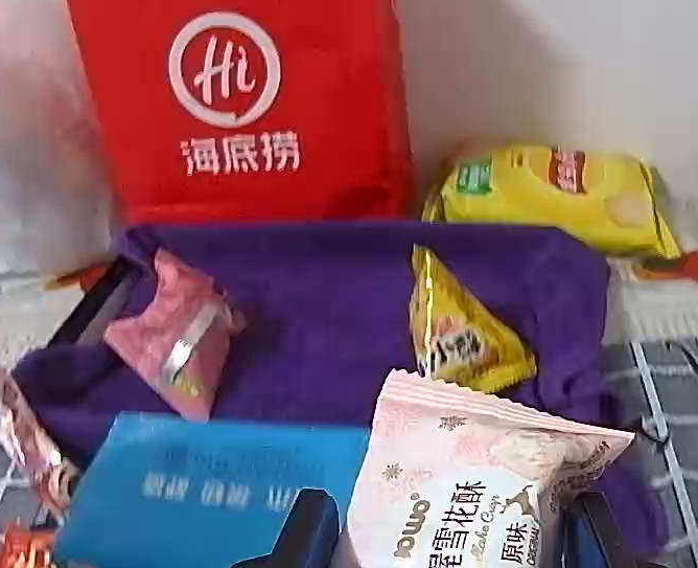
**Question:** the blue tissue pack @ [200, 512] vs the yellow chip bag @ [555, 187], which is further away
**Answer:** The yellow chip bag is farther.

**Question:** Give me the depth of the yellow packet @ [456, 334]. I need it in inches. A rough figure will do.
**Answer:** That's 13 in.

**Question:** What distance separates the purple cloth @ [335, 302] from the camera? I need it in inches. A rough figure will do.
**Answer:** It's roughly 17 in from the lens.

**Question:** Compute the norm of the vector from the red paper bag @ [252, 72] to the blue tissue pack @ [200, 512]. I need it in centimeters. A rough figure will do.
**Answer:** I get 30 cm.

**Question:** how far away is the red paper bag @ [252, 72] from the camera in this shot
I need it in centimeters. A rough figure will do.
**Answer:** Approximately 43 cm.

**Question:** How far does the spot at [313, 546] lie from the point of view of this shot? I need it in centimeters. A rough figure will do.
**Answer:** The depth is 10 cm.

